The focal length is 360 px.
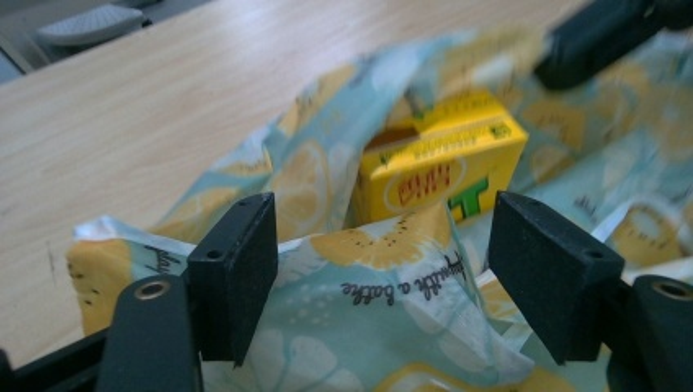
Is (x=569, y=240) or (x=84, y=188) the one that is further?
(x=84, y=188)

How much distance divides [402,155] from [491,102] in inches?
1.81

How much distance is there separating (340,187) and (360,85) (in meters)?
0.039

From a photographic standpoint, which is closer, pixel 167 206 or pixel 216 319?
pixel 216 319

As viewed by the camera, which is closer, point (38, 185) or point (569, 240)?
point (569, 240)

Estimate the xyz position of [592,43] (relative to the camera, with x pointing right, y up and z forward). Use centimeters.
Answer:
(9.2, 5.8, 13.2)

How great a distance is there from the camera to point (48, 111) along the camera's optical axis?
349 millimetres

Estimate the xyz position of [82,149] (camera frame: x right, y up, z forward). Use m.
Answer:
(-0.234, 0.042, 0.311)

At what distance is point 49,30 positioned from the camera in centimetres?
149.1

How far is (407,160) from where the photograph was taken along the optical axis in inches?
5.03

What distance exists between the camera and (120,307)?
0.200 feet

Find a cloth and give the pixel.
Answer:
(311,172)

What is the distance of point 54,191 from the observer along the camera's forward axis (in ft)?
0.926

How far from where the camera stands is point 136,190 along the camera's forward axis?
0.906 ft

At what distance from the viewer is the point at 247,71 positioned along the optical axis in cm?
36.4

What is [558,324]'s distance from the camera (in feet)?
0.218

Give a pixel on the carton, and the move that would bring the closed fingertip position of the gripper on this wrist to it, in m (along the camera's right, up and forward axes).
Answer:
[442, 167], offset (0.026, 0.018, 0.018)

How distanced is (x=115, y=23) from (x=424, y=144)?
6.197ft

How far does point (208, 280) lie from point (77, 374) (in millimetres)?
26
